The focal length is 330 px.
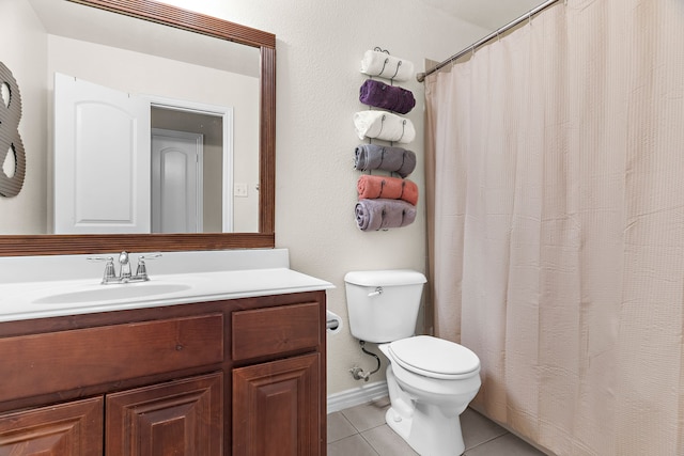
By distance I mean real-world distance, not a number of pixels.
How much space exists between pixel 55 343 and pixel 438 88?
204cm

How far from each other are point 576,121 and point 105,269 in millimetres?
1847

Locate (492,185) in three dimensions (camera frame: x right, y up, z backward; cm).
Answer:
(74, 21, -161)

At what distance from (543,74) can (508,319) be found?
108 cm

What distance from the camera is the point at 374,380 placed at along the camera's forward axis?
1.94 m

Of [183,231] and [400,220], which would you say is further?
[400,220]

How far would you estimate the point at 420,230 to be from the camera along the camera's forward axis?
82.4 inches

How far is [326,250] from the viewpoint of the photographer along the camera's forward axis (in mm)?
1771

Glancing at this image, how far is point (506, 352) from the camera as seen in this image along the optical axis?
5.00ft

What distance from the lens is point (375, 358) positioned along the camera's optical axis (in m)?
1.94

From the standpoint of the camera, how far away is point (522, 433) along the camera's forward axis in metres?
1.46

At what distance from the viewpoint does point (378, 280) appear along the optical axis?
1.71 metres

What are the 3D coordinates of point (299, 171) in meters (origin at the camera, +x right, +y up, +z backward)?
(-0.22, 0.29, -1.69)

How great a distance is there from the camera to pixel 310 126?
1713 millimetres

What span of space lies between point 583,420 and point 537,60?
147 cm

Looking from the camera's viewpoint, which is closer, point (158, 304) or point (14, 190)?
point (158, 304)

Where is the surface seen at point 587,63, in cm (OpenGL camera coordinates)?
(92, 62, -124)

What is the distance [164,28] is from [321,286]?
4.20ft

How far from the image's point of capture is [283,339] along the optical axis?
1083 mm

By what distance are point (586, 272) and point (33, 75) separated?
7.11 ft

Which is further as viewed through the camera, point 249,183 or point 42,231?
point 249,183

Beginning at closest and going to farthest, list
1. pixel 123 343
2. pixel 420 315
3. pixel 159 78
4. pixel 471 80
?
pixel 123 343
pixel 159 78
pixel 471 80
pixel 420 315

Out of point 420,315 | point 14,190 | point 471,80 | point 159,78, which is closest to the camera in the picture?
point 14,190
